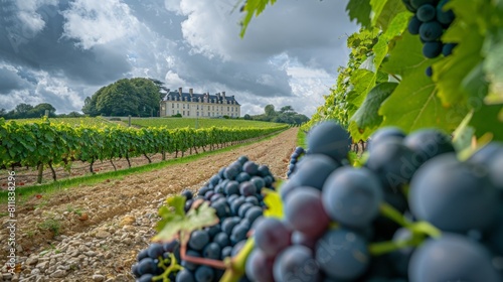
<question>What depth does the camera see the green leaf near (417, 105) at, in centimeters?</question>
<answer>55.5 cm</answer>
